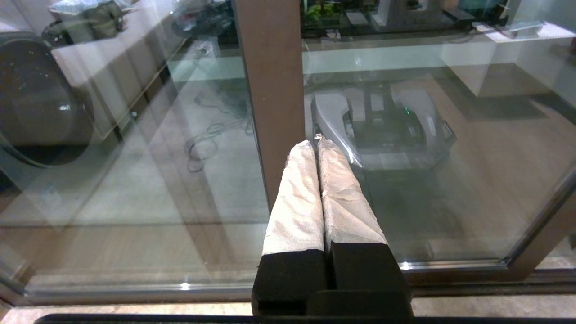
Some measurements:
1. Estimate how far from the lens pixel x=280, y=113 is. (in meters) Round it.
0.42m
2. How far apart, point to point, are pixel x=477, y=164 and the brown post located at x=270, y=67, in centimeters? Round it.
52cm
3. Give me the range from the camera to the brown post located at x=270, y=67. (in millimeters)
373mm
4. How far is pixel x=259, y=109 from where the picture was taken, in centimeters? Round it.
42cm
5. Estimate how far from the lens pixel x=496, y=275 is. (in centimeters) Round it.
94cm
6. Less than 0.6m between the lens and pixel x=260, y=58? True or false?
true
